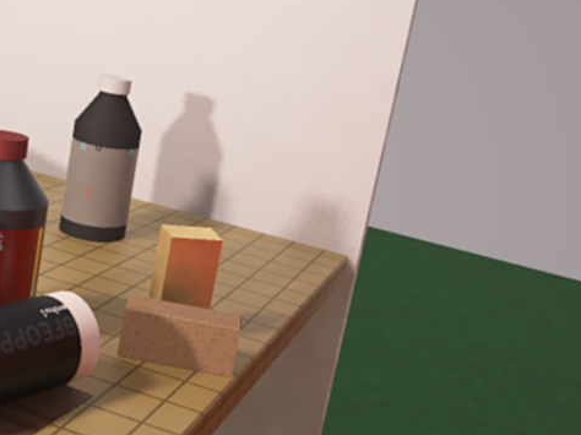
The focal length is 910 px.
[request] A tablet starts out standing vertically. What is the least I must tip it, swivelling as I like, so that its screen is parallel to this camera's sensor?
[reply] 14°
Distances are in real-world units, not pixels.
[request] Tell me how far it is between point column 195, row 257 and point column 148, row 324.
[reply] 0.066 m
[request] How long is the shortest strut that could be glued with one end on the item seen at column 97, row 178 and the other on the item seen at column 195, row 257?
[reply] 0.187 m
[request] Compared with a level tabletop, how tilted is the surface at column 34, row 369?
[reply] 87°
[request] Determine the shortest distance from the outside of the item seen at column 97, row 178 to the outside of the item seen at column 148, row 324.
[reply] 0.223 m
